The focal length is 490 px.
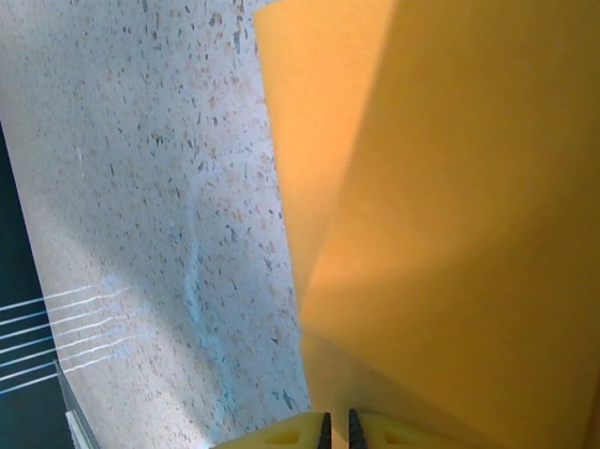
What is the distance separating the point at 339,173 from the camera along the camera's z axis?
0.262 feet

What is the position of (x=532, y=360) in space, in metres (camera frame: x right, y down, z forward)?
(0.030, 0.018, 0.059)

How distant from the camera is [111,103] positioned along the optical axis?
0.634ft

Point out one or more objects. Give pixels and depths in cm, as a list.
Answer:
- paper (495, 202): 5.9 cm

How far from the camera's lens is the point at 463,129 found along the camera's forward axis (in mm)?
60

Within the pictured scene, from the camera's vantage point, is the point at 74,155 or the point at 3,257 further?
the point at 3,257

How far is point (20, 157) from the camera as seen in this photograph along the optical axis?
465mm

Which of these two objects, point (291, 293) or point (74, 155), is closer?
point (291, 293)

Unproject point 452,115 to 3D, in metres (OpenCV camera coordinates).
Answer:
(0.019, -0.014, 0.061)

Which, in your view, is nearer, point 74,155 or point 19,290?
point 74,155

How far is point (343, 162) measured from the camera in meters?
0.079

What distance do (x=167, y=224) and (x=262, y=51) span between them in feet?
0.302

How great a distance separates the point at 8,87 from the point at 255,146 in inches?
15.83

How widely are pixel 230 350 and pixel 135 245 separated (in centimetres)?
8.4

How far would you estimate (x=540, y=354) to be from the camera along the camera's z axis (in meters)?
0.058

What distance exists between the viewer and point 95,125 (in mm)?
220

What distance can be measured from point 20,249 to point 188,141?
552 mm

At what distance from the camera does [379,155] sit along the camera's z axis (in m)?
0.072
